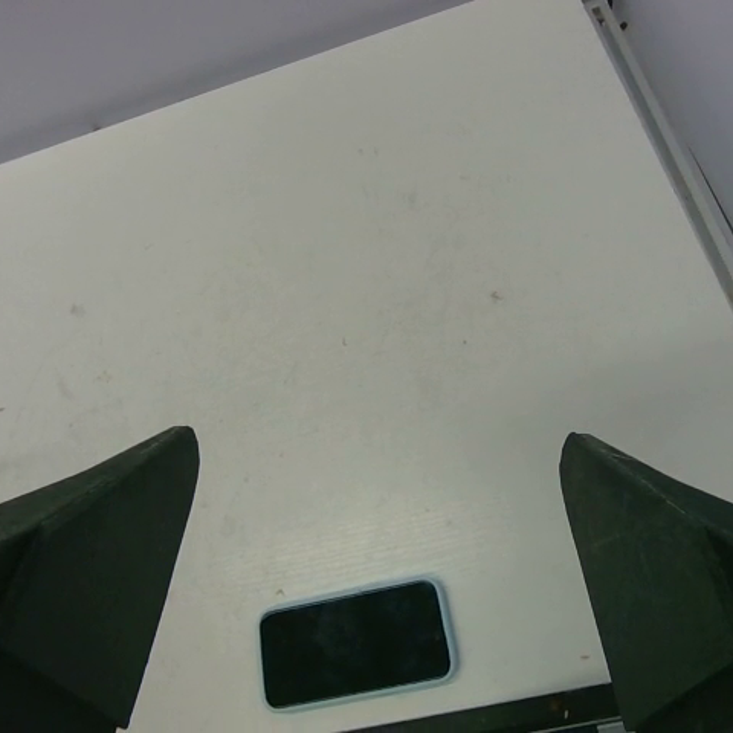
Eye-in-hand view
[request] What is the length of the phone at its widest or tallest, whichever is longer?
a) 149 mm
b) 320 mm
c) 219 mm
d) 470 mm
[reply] a
